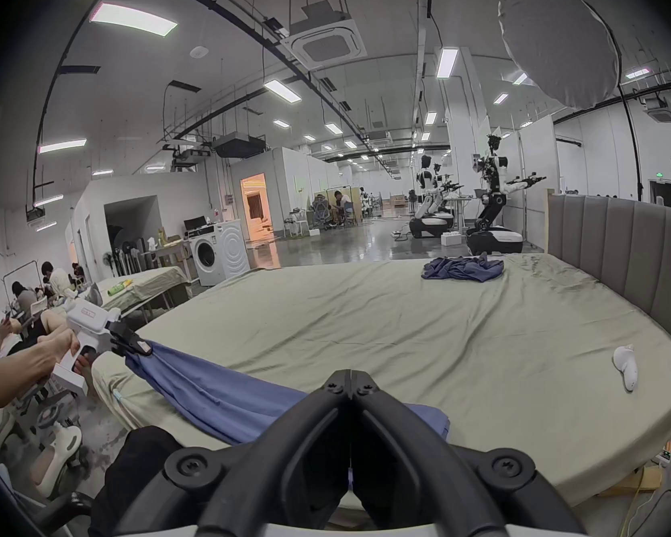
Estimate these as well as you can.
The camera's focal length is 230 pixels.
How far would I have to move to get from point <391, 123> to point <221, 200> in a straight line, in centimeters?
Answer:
663.3 cm.
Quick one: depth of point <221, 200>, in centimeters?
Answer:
717.6 cm.
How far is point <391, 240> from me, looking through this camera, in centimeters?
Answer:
430.8 cm.
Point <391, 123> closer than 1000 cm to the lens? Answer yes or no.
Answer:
Yes.
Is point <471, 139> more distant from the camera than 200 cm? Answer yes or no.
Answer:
Yes.
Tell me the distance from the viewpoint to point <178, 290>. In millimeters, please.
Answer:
1730 mm.
